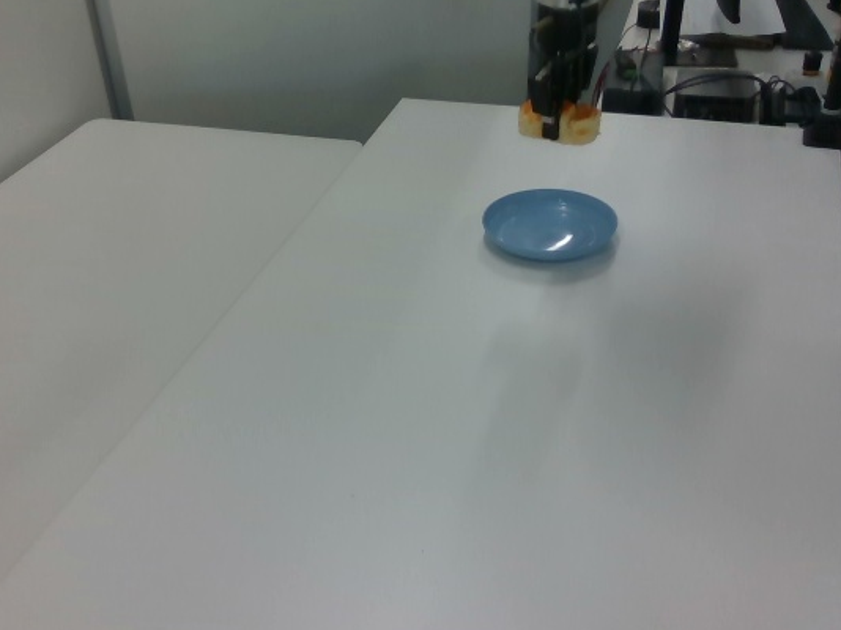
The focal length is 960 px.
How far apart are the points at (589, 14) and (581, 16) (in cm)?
1.2
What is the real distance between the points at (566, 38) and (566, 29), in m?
0.012
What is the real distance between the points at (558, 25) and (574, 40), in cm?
2.7
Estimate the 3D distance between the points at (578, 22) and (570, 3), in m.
0.031
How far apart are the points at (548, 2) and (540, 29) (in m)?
0.044
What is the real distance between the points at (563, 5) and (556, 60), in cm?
7.3
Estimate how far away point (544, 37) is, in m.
1.225
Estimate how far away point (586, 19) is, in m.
1.198
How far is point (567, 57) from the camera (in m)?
1.248
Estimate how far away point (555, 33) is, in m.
1.212
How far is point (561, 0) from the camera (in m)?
1.176
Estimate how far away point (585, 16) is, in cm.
119.5
